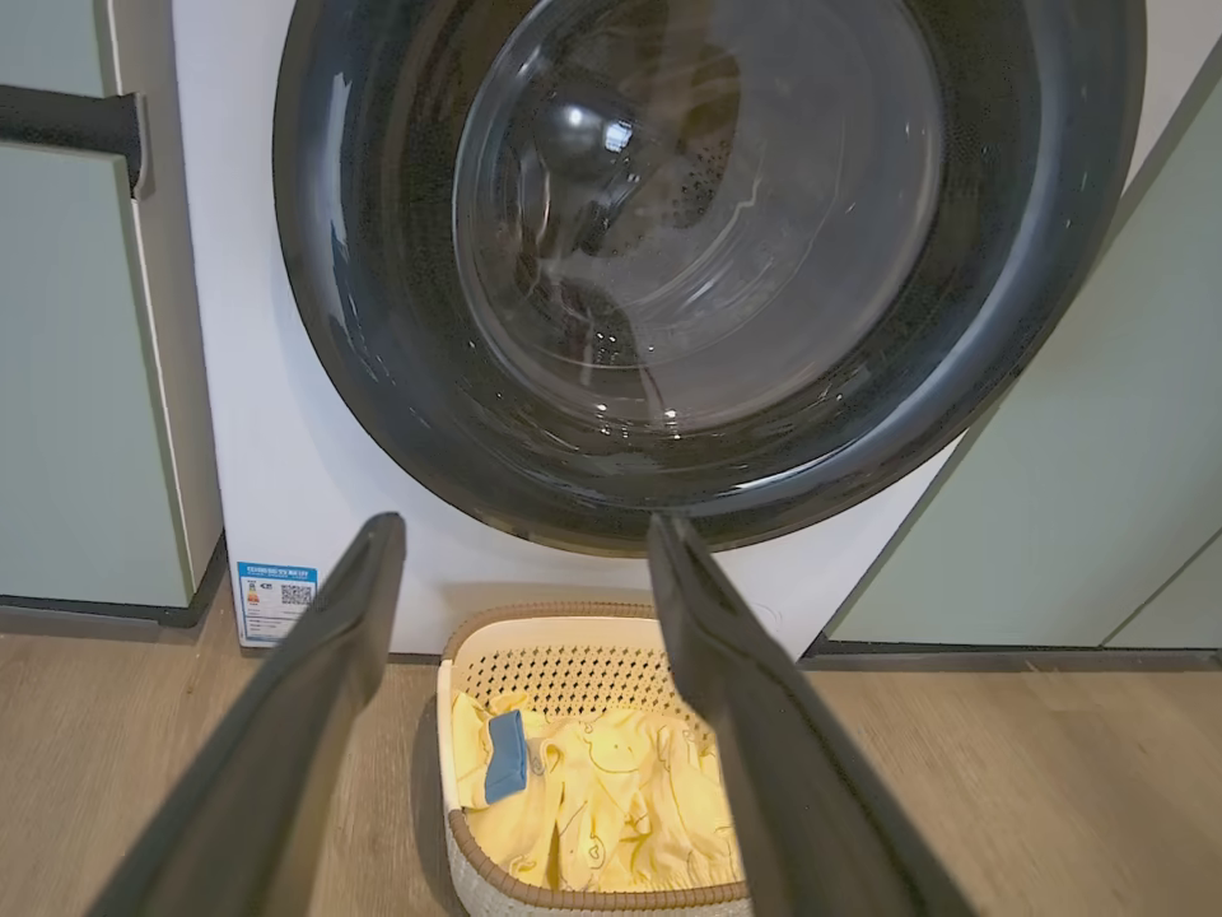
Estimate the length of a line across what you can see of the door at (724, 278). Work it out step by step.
True size ≈ 48.8 cm
Endpoints: (288, 278), (1086, 278)
Size in pixels = 1086 - 288 = 798 px
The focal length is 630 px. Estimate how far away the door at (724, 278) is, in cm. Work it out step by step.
Distance from the camera = focal length × true size / size in pixels = 630 × 48.8 / 798 = 38.5 cm
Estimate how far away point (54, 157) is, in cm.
34.0
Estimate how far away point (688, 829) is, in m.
0.49
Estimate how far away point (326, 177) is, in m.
0.34
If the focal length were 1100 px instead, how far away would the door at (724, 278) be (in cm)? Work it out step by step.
Distance from the camera = focal length × true size / size in pixels = 1100 × 48.8 / 798 = 67.3 cm
